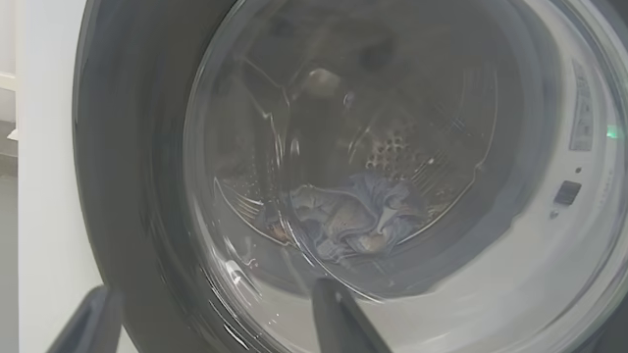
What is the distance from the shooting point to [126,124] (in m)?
0.374

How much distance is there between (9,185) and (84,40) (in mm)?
974

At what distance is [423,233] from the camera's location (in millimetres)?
534

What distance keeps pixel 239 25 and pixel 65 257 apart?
26.9 cm

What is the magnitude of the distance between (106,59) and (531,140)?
1.201 feet

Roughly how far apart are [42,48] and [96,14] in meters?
0.071

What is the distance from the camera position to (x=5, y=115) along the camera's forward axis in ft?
4.052

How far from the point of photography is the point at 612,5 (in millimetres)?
366

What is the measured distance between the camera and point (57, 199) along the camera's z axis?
0.409 metres

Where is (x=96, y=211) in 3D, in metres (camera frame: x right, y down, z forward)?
(-0.185, 0.029, 0.386)

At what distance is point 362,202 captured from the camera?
531 millimetres

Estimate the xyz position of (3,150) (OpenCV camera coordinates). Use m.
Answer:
(-0.764, -0.072, 1.087)

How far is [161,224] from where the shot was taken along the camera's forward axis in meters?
0.401

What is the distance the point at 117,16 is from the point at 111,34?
14 millimetres

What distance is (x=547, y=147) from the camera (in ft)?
1.523

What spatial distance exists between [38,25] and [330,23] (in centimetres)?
23.5

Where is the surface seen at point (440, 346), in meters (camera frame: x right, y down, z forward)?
(0.133, 0.180, 0.507)

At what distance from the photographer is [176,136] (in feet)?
1.310
